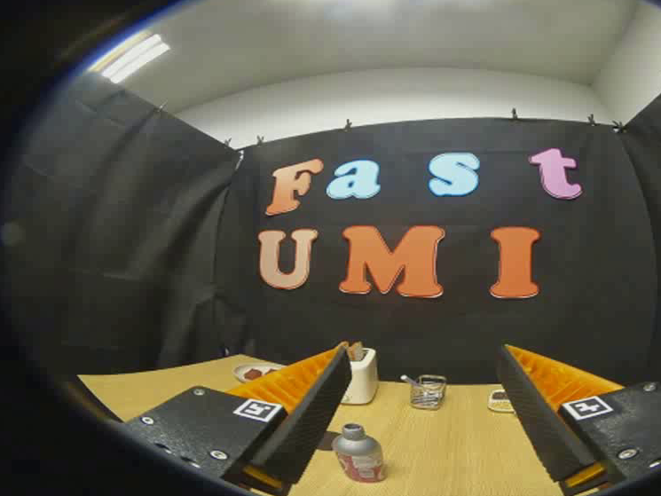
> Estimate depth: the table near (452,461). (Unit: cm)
About 38.3 centimetres.
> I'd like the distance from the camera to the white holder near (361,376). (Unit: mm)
About 691 millimetres.
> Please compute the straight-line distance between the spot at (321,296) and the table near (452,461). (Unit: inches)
About 31.5 inches.
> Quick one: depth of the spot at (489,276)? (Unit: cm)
About 83.8 centimetres.
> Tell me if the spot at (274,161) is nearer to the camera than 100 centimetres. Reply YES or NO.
NO.
